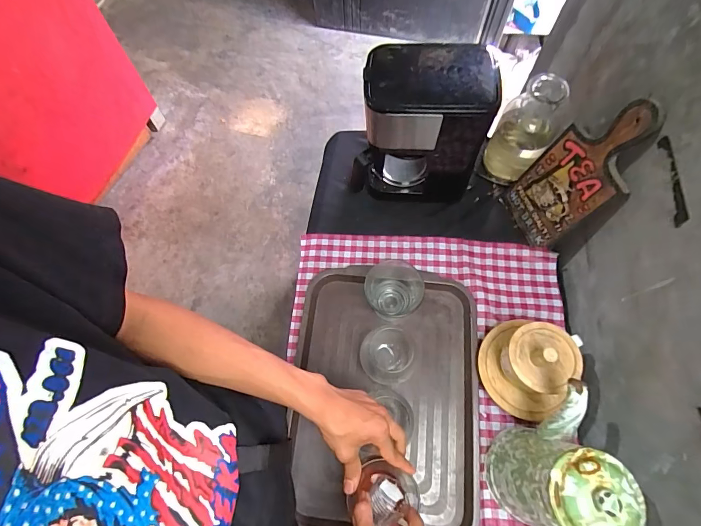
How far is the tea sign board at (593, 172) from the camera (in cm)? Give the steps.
Edges: (513, 216), (663, 116)
True size ≈ 29.2 cm
Size in pixels = √((663 - 513)² + (216 - 116)²) = 180 px
Focal length ≈ 370 px
Distance from the camera = focal length · true size / size in pixels = 370 · 29.2 / 180 = 60.0 cm
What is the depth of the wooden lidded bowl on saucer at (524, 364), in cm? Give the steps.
Edges: (477, 370), (582, 370)
True size ≈ 15.8 cm
Size in pixels = 582 - 477 = 105 px
Distance from the camera = focal length · true size / size in pixels = 370 · 15.8 / 105 = 55.7 cm
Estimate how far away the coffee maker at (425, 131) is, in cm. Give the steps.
Edges: (427, 43), (428, 199)
True size ≈ 27.5 cm
Size in pixels = √((428 - 427)² + (199 - 43)²) = 156 px
Distance from the camera = focal length · true size / size in pixels = 370 · 27.5 / 156 = 65.2 cm
